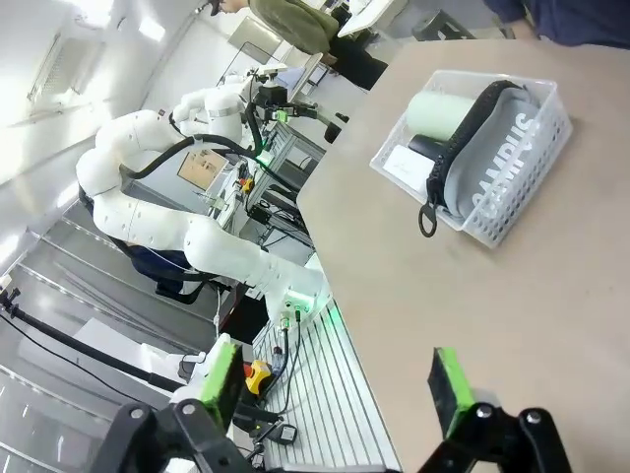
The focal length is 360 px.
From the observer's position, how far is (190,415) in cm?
9.2

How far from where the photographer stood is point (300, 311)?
93.8 centimetres

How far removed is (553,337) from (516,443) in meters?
0.269

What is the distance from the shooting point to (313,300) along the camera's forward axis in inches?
36.16

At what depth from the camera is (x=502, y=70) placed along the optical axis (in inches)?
19.37

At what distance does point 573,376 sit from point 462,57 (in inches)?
25.45

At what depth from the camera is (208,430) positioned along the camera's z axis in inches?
3.42

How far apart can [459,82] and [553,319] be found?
0.390 metres

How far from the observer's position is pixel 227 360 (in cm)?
12.1

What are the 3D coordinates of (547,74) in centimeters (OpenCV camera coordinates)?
(33.5, -24.4, 38.4)

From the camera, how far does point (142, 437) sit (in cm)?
8.3

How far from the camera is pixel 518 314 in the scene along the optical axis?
0.335 metres

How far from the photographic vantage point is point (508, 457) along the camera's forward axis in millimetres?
82

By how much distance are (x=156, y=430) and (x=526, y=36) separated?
2.204 ft

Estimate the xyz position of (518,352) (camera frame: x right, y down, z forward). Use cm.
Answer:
(21.4, 10.7, 31.6)

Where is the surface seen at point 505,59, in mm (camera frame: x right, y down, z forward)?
(333, -320, 488)

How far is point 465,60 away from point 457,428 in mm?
735
